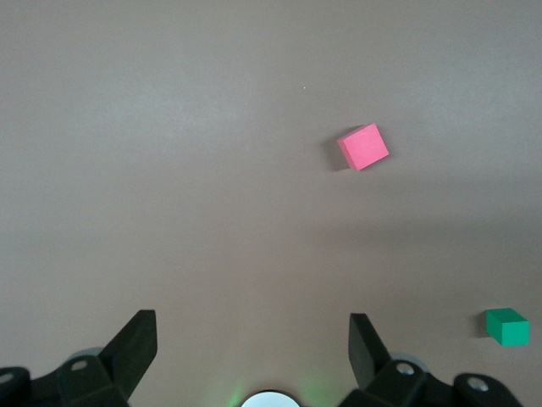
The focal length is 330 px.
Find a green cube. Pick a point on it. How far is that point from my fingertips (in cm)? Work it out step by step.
Where the fingertips would meet: pixel (253, 331), depth ≈ 16.4 cm
Green cube: pixel (506, 326), depth ≈ 61.8 cm
Ahead = object depth − fingertip depth = 61.8 − 16.4 = 45.4 cm
Right of the fingertips ≈ 45.3 cm
Down from the fingertips ≈ 16.3 cm
Distance = √(ahead² + right² + down²) = √(45.4² + 45.3² + 16.3²) = 66.2 cm
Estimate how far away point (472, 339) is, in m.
0.68
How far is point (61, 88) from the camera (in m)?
0.60
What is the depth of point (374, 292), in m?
0.67
